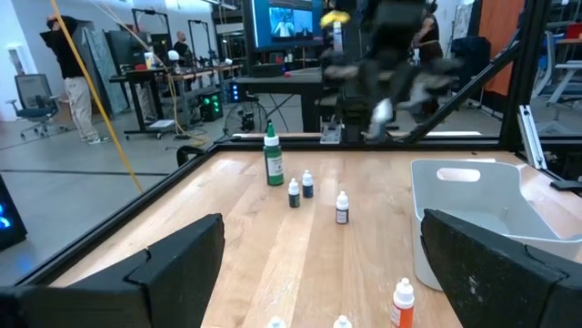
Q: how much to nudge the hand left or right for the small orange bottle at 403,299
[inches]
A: Around 3.4 in right.
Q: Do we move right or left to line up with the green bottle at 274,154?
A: left
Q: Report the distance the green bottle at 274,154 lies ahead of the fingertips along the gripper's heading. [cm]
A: 43.3 cm from the fingertips.
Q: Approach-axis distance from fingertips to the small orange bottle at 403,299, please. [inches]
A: 4.3 in forward.
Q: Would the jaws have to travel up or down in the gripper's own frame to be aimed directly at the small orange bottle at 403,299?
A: It's down in the gripper's frame.
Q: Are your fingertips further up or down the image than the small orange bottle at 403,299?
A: In the image, the fingertips appear further up.
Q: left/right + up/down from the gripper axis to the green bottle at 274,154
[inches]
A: Shift 1.9 in left and 4.4 in down.
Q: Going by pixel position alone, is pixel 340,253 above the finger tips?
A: No.
